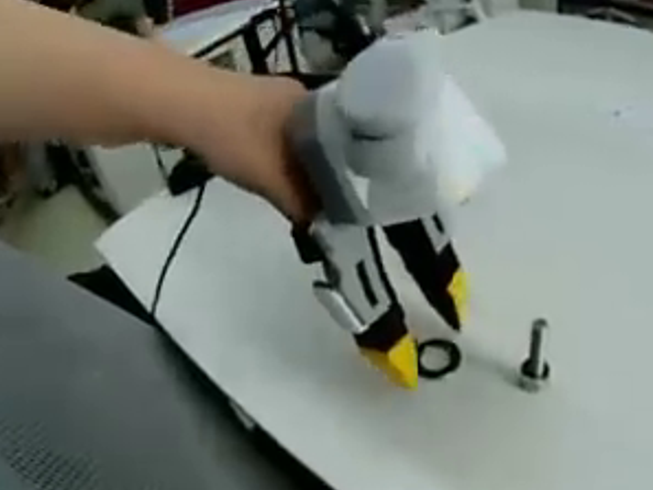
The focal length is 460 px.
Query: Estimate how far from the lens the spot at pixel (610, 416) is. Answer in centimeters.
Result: 23.9 cm
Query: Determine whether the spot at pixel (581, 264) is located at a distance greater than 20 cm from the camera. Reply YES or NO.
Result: YES
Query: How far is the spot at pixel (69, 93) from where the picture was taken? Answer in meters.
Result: 0.197 m
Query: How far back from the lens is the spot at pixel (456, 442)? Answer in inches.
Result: 10.3 in
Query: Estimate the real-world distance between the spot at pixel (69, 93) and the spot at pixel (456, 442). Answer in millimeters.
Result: 295 mm
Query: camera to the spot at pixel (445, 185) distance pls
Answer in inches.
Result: 6.9 in
